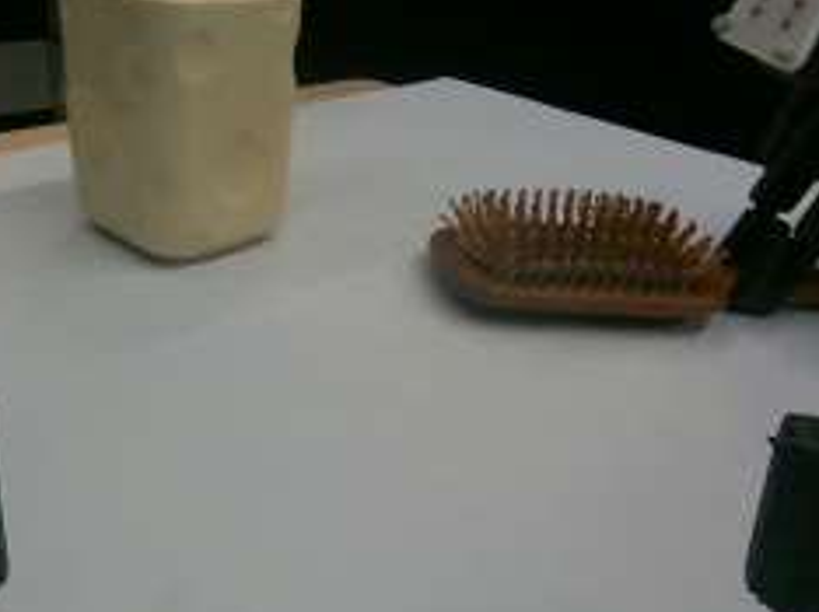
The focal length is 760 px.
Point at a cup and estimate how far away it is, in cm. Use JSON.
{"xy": [176, 54], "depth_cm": 28.8}
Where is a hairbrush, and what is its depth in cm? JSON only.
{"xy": [537, 250], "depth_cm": 33.9}
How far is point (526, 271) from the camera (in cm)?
32.9
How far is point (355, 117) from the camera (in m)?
0.581
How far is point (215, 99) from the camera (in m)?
0.308
